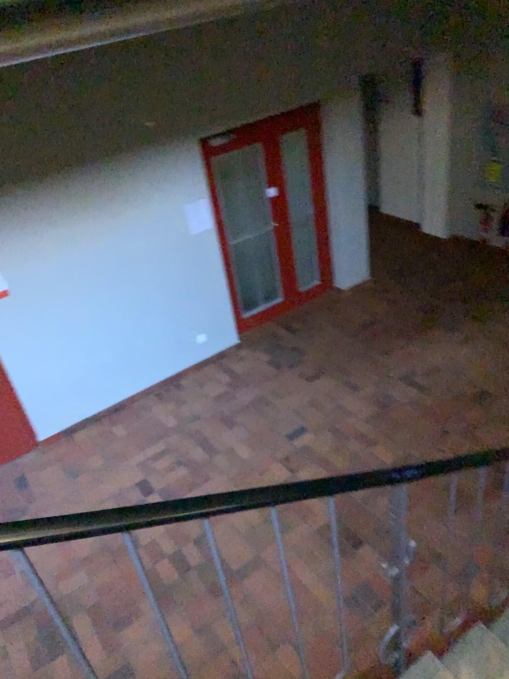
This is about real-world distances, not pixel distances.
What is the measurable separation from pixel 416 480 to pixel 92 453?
2.72 m

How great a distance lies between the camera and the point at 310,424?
16.1 ft

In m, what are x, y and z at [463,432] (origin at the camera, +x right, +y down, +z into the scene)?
(1.70, 0.81, 4.55)

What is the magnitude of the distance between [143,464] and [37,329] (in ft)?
4.72

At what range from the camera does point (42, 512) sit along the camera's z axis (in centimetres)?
443

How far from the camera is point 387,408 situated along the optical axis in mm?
4934

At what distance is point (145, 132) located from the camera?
457cm

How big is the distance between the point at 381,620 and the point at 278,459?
5.20 feet

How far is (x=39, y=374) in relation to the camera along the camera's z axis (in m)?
4.89

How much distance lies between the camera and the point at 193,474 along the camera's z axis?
456cm

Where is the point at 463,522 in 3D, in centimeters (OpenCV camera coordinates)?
(143, 129, 383)

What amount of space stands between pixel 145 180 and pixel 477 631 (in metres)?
3.93

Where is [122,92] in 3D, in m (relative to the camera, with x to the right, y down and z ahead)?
(-1.01, -1.84, 4.34)

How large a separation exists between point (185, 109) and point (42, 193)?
1.37 meters

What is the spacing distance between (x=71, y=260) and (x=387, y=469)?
302 centimetres

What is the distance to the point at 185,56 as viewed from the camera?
4.50 meters

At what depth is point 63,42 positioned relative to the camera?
7.87ft

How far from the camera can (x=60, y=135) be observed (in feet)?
13.9
